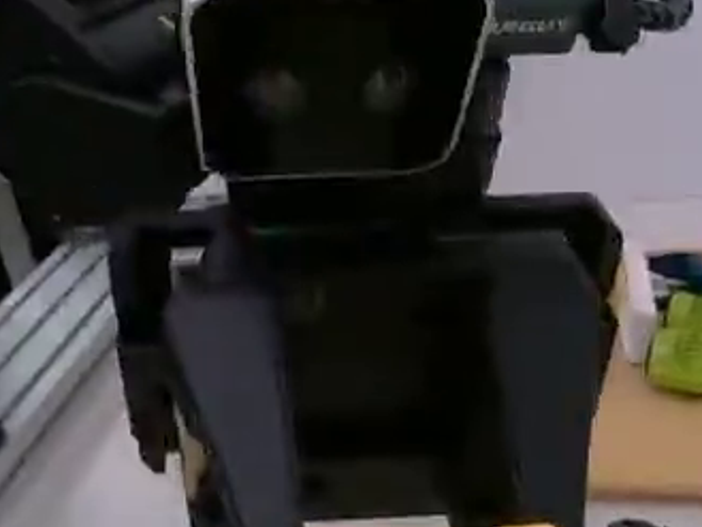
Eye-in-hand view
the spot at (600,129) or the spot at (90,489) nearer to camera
spot at (90,489)

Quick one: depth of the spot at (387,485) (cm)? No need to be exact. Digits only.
18

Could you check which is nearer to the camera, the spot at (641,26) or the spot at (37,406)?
spot at (641,26)

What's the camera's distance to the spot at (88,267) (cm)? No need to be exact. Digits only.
75

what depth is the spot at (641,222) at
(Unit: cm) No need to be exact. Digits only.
75

